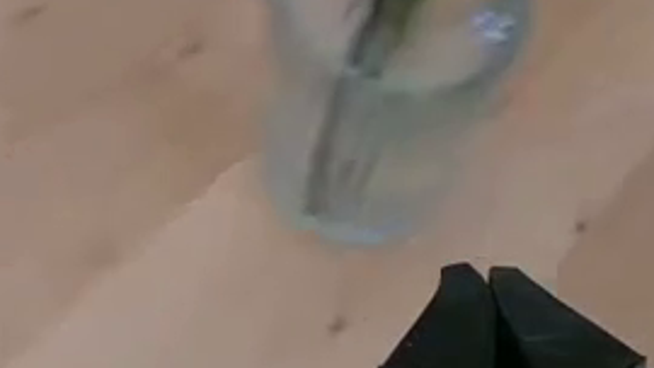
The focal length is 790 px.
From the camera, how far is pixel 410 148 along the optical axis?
19.0 cm

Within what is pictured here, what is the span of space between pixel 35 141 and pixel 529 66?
16.7 centimetres

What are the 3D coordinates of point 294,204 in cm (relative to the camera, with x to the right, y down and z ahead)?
(-0.9, 0.6, 23.3)

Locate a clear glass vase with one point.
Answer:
(391,52)

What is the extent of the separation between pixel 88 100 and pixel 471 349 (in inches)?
7.98

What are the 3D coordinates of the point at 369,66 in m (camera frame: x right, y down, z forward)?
(0.009, -0.025, 0.169)

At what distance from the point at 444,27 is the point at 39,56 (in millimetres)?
150

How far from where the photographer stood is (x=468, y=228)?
250 millimetres

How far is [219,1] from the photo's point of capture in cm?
27.7

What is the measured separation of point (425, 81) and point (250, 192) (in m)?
0.094

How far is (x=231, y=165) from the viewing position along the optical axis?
0.820ft

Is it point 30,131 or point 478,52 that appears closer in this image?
point 478,52

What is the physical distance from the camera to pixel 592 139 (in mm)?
270

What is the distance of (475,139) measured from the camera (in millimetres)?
265

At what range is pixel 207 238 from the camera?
239 millimetres

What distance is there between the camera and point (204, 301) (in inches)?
9.08

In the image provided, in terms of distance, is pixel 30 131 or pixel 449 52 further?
pixel 30 131

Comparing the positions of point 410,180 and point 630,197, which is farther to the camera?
point 630,197
